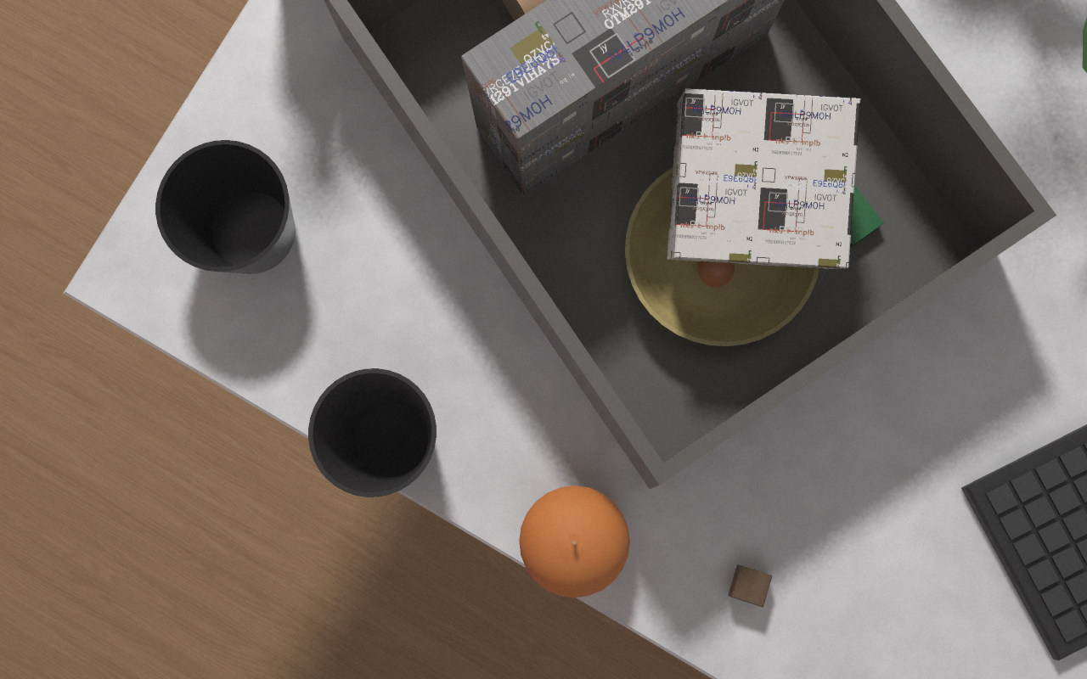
- breadth of the box located at (763, 179): 11 centimeters
- distance from camera to the box located at (763, 179): 83 centimeters
